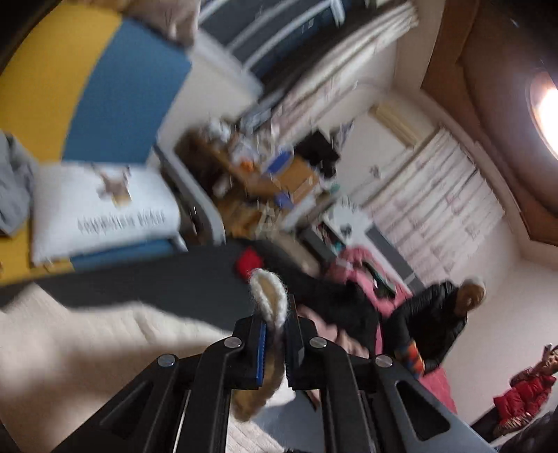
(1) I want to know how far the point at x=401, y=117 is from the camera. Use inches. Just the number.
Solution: 90.4
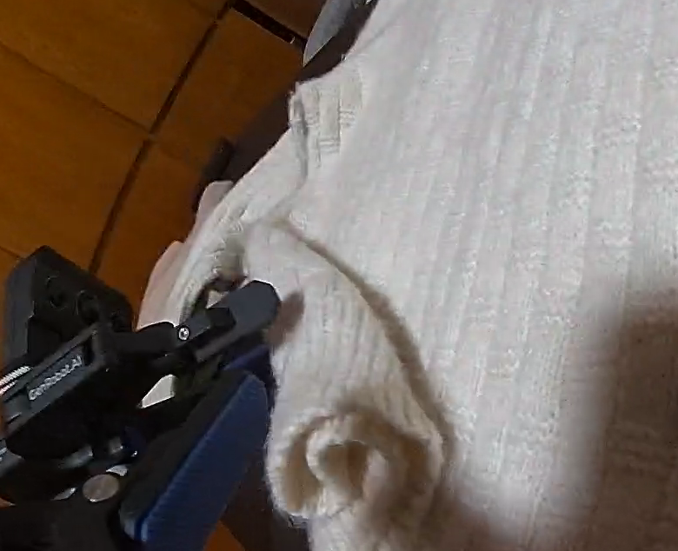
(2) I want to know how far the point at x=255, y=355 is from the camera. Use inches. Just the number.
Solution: 9.0
